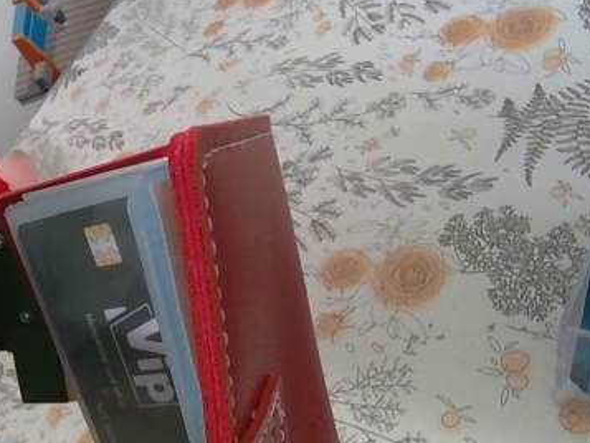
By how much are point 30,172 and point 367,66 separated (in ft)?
1.00

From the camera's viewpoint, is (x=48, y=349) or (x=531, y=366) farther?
(x=531, y=366)

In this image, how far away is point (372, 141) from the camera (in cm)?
45.5

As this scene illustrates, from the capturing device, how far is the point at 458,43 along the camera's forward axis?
0.47 metres

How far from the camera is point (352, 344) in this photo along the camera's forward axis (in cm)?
36.9

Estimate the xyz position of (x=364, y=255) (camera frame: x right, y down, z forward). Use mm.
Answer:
(41, 21, 402)

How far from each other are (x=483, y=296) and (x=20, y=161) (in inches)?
16.15

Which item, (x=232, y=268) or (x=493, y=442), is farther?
(x=493, y=442)

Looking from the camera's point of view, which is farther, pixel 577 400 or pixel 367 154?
pixel 367 154

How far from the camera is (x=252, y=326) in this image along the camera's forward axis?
0.10 metres

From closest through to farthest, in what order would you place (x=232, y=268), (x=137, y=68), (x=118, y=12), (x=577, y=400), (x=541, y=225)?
(x=232, y=268)
(x=577, y=400)
(x=541, y=225)
(x=137, y=68)
(x=118, y=12)

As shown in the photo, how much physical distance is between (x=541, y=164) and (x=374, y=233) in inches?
3.99

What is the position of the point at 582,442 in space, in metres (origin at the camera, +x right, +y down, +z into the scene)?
(0.127, 0.098, 0.293)

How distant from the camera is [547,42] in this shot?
17.29 inches

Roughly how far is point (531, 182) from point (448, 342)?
0.11m

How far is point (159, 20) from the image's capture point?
0.69 meters

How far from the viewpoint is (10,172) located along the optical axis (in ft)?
1.83

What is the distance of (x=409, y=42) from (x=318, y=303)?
8.57 inches

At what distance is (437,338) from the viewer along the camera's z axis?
35.1cm

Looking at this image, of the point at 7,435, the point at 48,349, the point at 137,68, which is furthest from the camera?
the point at 137,68

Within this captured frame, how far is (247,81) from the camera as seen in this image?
559 mm

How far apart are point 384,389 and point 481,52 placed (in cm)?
24.4

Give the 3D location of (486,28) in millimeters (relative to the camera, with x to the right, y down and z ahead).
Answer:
(130, -131, 470)
